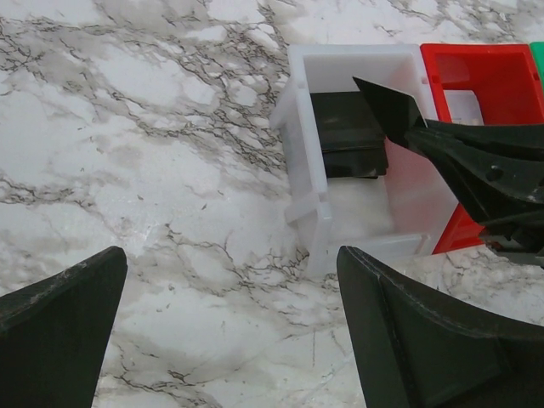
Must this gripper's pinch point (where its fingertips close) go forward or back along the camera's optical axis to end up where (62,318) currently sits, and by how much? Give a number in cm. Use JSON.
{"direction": "back", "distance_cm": 5.5}

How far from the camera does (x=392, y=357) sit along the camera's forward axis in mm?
97

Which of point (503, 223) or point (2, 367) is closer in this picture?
point (2, 367)

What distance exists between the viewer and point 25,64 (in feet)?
1.010

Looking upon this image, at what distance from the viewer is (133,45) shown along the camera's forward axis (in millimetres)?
338

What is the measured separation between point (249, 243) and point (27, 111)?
0.222 metres

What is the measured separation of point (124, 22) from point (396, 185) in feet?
0.988

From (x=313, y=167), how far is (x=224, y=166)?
98mm

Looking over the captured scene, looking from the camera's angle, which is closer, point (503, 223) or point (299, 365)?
point (503, 223)

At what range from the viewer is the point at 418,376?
0.083 m

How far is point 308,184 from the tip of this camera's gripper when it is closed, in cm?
15.8

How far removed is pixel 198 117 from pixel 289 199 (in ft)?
0.373

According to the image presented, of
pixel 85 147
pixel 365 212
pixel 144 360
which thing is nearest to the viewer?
pixel 144 360

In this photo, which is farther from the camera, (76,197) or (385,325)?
(76,197)

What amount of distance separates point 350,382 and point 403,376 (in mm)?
265

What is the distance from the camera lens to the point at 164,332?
0.965ft

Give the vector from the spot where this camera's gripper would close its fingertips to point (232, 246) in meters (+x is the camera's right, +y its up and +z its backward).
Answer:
(-0.019, -0.017, -0.175)

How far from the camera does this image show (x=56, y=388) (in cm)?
9.0

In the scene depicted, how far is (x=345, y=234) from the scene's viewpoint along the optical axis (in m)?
0.353

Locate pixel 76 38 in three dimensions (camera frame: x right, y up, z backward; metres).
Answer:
(-0.178, 0.151, -0.325)

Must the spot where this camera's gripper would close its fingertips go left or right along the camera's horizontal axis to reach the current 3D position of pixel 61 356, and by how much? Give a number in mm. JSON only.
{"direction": "left", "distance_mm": 39}

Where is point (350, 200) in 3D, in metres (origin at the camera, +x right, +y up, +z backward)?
(0.076, 0.004, -0.361)

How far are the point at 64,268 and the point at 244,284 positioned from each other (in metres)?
0.148

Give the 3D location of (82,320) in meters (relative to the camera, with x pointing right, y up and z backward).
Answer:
(-0.056, -0.035, -0.105)

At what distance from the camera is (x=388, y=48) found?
1.028 ft

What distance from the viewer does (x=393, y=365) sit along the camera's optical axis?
0.315 ft

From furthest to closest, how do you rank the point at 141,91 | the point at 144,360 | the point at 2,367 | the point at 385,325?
the point at 141,91, the point at 144,360, the point at 385,325, the point at 2,367
